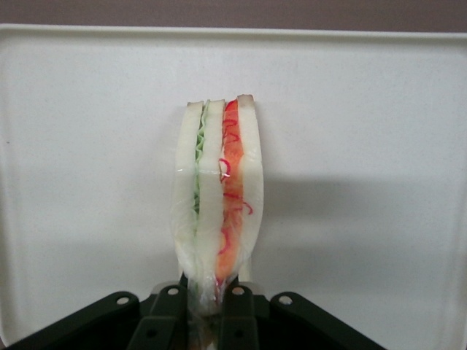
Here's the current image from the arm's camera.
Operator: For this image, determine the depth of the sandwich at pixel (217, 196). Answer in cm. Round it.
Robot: 14
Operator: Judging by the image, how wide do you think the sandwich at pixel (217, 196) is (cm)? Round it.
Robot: 4
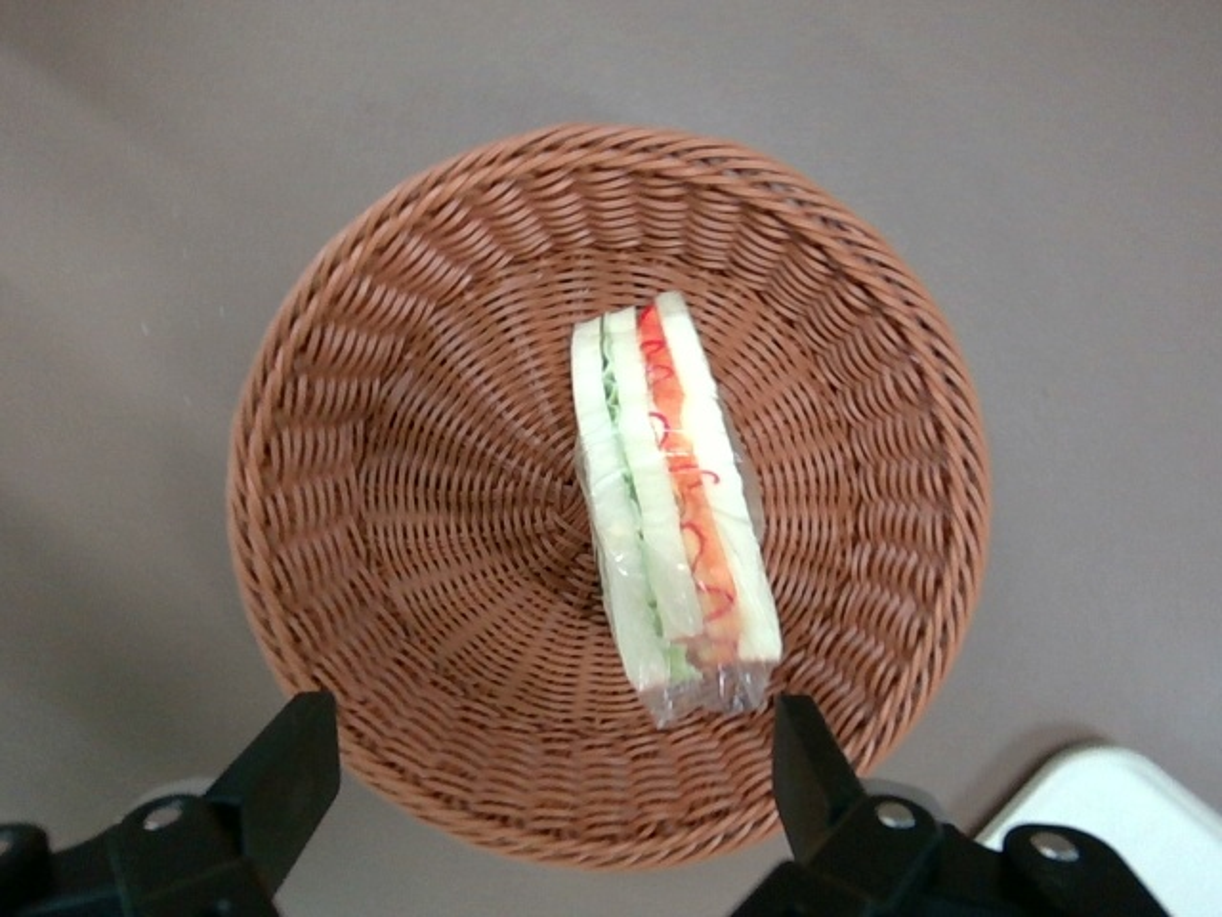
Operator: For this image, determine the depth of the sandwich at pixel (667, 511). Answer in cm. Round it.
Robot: 23
